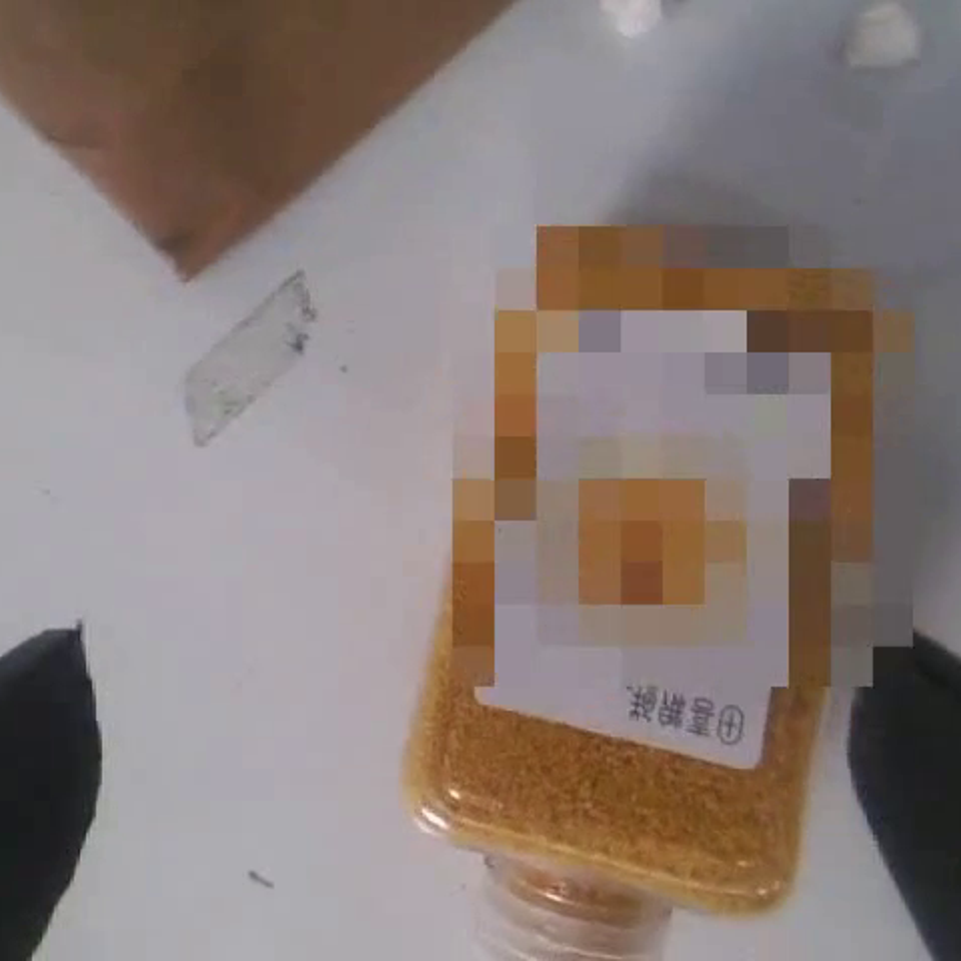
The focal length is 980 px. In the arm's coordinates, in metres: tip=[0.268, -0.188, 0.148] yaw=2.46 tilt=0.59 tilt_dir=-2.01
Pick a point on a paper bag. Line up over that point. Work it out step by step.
Paper bag: at (209, 103)
Spot straight below the gripper: (533, 679)
Error right in the picture ≈ -0.078 m
Error up in the picture ≈ 0.134 m
Picture right, in the arm's axes = (cos(yaw), sin(yaw)) = (cos(2.46), sin(2.46)) = (-0.777, 0.630)
Picture up, in the arm's axes = (-sin(yaw), cos(yaw)) = (-0.630, -0.777)
Move = error right × picture right + error up × picture up = -0.078 × (-0.777, 0.630) + 0.134 × (-0.630, -0.777) = (-0.024, -0.153) m
New position = tip + move = (0.268, -0.188) + (-0.024, -0.153) = (0.244, -0.341) m
Length of the move = √((-0.024)² + (-0.153)²) = 0.155 m
Lined up before moving (within 0.02 m)? 0.155 ≥ 0.02, so no
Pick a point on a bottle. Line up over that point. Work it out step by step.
Bottle: at (647, 603)
Spot straight below the gripper: (533, 679)
Error right in the picture ≈ 0.022 m
Error up in the picture ≈ 0.015 m
Picture right, in the arm's axes = (cos(yaw), sin(yaw)) = (cos(2.46), sin(2.46)) = (-0.777, 0.630)
Picture up, in the arm's axes = (-sin(yaw), cos(yaw)) = (-0.630, -0.777)
Move = error right × picture right + error up × picture up = 0.022 × (-0.777, 0.630) + 0.015 × (-0.630, -0.777) = (-0.027, 0.002) m
New position = tip + move = (0.268, -0.188) + (-0.027, 0.002) = (0.241, -0.186) m
Length of the move = √((-0.027)² + 0.002²) = 0.027 m
Lined up before moving (within 0.02 m)? 0.027 ≥ 0.02, so no
